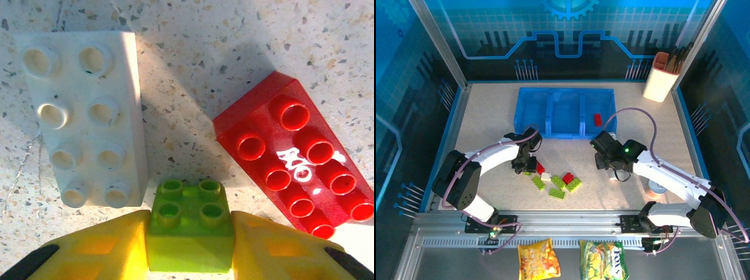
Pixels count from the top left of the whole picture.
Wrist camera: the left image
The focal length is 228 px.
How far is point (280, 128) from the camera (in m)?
0.074
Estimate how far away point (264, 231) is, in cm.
7.1
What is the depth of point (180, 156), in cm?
10.2
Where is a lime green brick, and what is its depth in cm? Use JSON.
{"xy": [188, 230], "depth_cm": 8.2}
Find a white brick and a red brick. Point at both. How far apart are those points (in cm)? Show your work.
White brick: pixel (82, 111), depth ~ 7.3 cm
Red brick: pixel (295, 158), depth ~ 7.8 cm
Offset across the image ~ 7.3 cm
Depth offset = 7.8 - 7.3 = 0.5 cm
Straight-line distance = sqrt(offset across the image**2 + depth offset**2) = sqrt(7.3**2 + 0.5**2) = 7.3 cm
